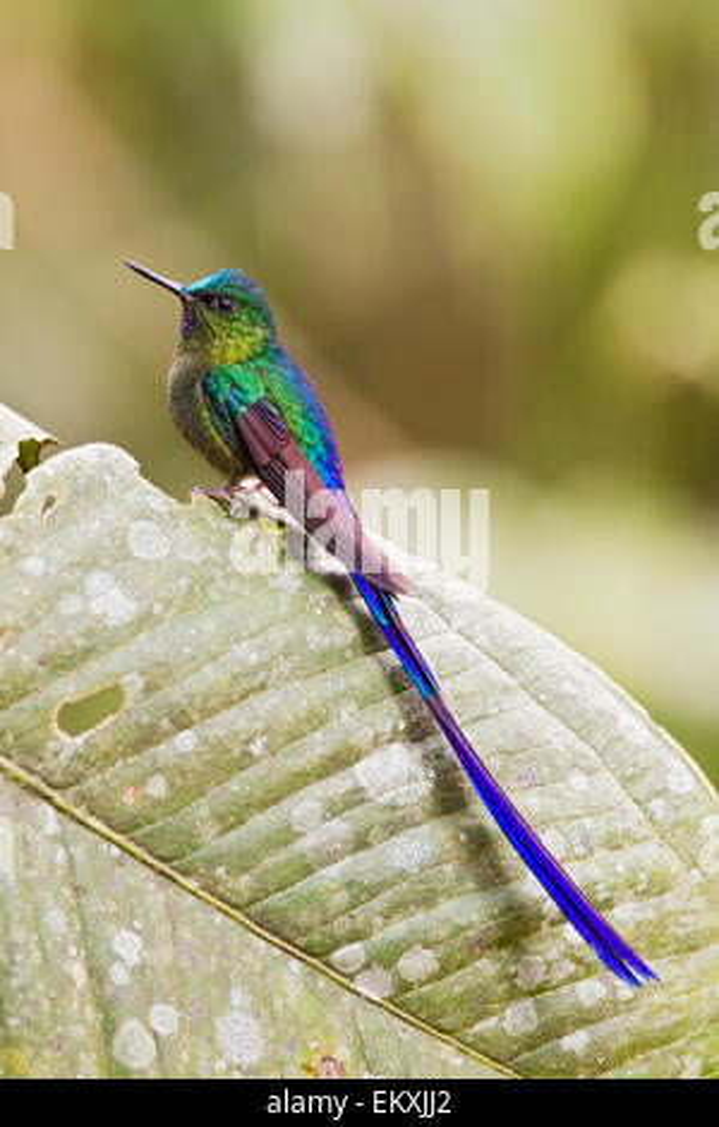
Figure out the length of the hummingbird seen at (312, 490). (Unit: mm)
180 millimeters
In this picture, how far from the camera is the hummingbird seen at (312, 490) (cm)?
44.2 centimeters
